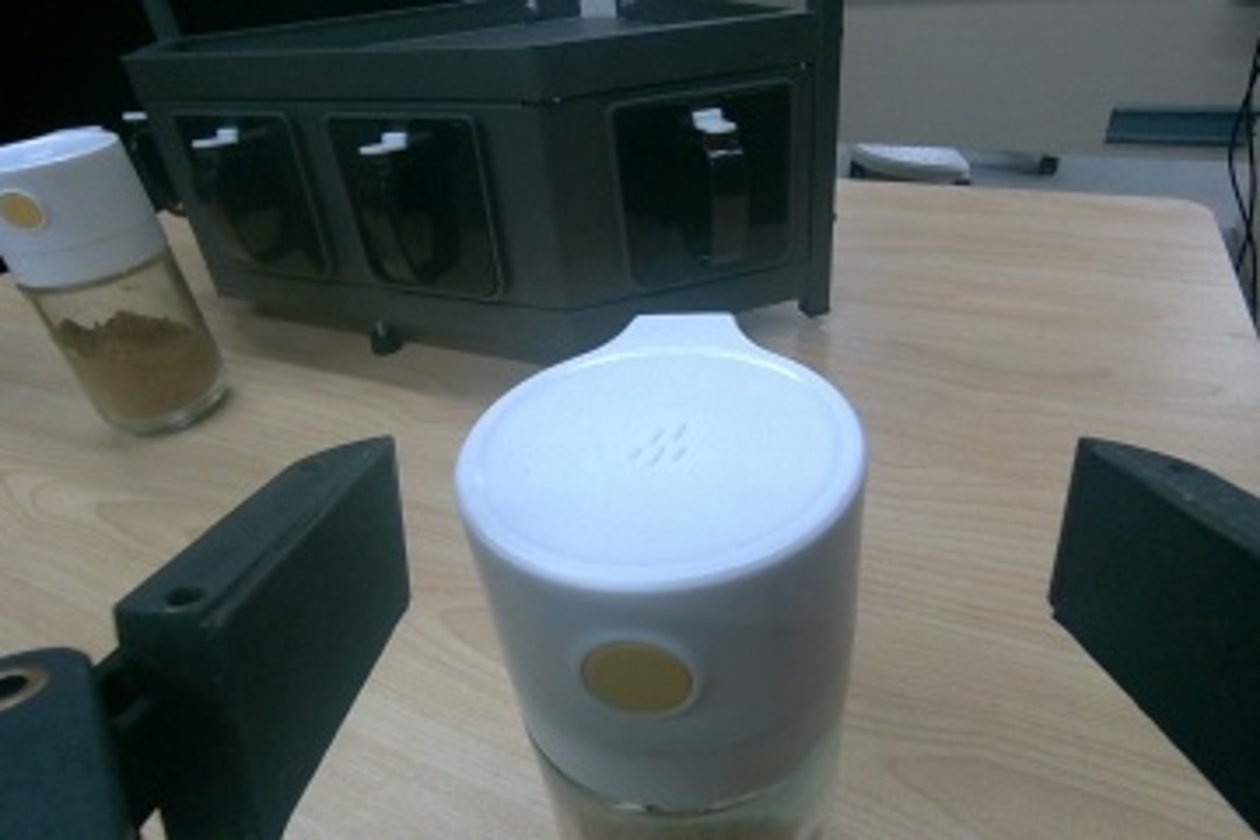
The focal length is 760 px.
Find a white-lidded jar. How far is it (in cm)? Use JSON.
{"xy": [50, 187], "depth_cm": 30.9}
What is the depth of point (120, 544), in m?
0.316
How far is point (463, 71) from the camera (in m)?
0.320
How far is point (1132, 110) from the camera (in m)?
1.394
